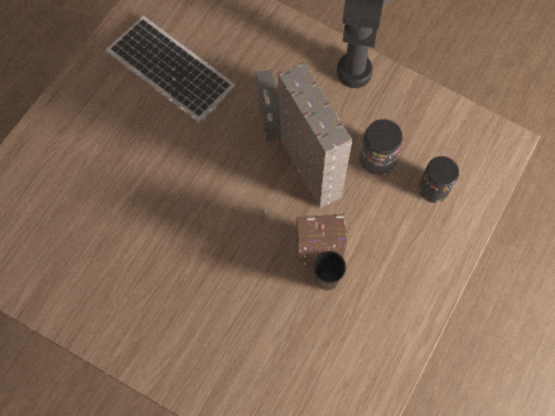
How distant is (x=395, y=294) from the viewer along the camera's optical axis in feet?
4.768

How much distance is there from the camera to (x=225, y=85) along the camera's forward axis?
162.3 cm

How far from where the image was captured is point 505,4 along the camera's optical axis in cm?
258.3

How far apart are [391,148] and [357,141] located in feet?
0.524

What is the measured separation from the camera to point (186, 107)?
1.608 metres

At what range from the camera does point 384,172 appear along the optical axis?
1.530m

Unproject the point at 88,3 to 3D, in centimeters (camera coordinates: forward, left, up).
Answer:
(261.4, 70.2, 77.1)

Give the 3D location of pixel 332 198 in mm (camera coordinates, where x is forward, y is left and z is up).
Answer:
(1508, -126, 22)

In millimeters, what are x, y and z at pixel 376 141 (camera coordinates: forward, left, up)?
(1442, -217, 145)

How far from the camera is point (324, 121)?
126.3cm

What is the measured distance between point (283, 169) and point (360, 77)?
0.969 ft

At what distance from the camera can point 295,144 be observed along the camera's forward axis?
1449 millimetres

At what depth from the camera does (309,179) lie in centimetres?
148.6

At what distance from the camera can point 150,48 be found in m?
1.662

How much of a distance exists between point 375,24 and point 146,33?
650mm
